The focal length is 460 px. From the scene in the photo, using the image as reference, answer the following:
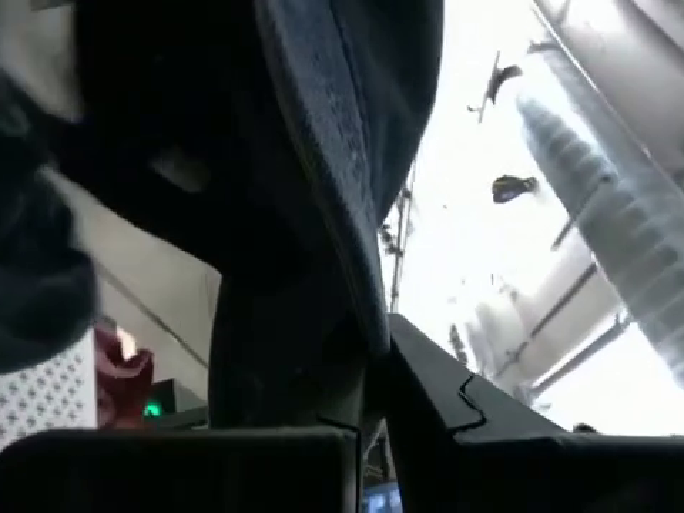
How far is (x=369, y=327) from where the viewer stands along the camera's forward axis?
0.092 meters

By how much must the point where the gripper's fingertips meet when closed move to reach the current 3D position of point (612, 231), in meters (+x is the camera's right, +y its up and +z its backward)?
(1.292, 0.140, -2.144)

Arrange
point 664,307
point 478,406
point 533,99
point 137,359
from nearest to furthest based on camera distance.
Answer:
1. point 478,406
2. point 137,359
3. point 664,307
4. point 533,99

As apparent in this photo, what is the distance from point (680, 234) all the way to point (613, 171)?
39.9 cm

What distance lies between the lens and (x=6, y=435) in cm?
22.9

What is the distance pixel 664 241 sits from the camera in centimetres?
201.7

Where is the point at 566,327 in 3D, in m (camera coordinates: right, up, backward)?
(1.651, -0.520, -3.440)

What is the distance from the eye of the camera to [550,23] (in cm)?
267.4

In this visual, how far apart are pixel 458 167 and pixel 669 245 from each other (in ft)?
6.624

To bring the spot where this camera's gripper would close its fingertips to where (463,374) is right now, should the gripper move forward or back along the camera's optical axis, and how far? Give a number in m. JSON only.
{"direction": "back", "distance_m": 0.034}

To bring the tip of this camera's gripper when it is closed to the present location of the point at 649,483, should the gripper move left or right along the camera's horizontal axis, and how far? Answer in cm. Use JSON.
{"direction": "right", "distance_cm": 1.8}

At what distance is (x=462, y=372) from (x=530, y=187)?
11.850ft

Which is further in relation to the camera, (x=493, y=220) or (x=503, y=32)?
(x=493, y=220)

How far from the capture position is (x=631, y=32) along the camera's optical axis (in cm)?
229.2

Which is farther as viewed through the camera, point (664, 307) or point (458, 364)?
point (664, 307)

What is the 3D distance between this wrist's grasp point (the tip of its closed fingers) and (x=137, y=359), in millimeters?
519

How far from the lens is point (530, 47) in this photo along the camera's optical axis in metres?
2.606

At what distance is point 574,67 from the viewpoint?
2515mm

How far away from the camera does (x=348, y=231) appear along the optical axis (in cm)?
8.7

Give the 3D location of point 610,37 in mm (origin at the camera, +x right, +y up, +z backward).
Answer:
(1363, 1111, -2380)

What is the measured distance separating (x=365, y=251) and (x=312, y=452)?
58mm

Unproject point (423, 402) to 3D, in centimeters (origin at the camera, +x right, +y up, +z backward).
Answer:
(1.2, -2.1, -6.6)

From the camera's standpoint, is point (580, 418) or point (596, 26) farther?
point (580, 418)

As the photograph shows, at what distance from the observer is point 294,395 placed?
0.067 m

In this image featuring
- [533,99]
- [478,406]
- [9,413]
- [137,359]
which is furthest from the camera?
[533,99]

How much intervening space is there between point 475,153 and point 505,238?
716mm

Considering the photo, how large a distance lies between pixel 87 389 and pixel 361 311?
29.4cm
